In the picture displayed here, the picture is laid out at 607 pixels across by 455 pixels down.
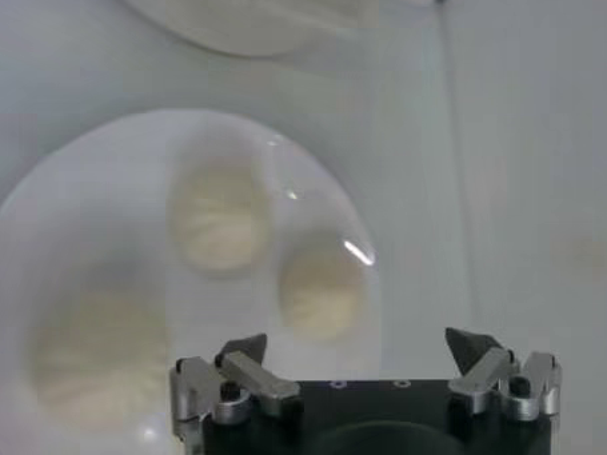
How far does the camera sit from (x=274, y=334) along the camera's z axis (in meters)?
0.367

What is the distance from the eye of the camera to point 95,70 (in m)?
0.321

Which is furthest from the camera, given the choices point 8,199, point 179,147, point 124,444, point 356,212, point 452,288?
point 452,288

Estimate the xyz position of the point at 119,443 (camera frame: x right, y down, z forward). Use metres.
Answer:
(-0.119, 0.140, 0.290)

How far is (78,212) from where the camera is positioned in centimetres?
29.2

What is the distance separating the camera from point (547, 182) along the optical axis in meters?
0.498

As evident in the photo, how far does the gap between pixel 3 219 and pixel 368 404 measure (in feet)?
0.770

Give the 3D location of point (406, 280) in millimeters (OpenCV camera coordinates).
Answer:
(114, 59, 476)

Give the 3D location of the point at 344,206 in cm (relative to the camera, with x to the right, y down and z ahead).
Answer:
(4.0, -2.0, 41.3)

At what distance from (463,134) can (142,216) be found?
1.413 ft

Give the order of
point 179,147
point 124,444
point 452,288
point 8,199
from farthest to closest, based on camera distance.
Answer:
point 452,288
point 179,147
point 124,444
point 8,199

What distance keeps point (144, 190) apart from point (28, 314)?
105 mm

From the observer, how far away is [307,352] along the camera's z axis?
38.2 centimetres

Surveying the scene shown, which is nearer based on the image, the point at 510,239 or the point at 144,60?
the point at 144,60

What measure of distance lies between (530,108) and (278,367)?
423 millimetres

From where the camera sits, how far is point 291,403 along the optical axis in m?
0.147

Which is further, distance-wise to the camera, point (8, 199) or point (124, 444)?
point (124, 444)

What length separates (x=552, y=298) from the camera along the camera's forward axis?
488mm

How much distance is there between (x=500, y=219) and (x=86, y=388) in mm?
477

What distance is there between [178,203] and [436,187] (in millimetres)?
323

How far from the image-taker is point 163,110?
0.345m

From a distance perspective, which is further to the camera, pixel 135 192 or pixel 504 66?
pixel 504 66

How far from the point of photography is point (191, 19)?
1.204ft
